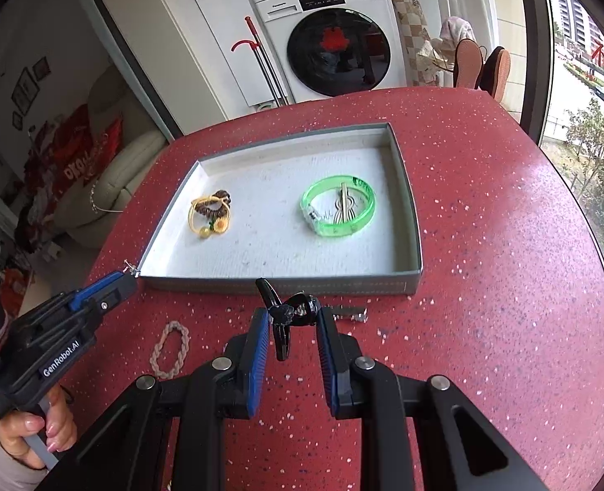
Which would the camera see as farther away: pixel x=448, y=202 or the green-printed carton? I don't see any green-printed carton in this image.
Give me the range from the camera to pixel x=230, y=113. 107.8 cm
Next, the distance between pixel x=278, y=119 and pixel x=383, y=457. 49.8 cm
